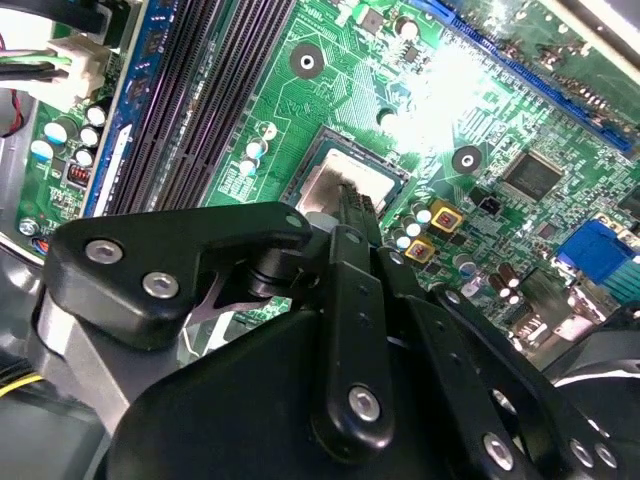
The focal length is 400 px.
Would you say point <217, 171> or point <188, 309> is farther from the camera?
point <217, 171>
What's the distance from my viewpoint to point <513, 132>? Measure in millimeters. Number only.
157
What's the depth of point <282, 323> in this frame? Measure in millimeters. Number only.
81
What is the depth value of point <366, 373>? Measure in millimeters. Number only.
70
